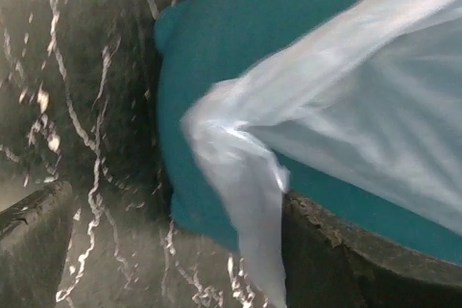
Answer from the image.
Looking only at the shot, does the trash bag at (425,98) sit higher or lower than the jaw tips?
The trash bag at (425,98) is higher in the shot.
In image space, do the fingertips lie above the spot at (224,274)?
Yes.
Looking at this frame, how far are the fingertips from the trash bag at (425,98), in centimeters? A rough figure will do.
The gap is 9 cm.
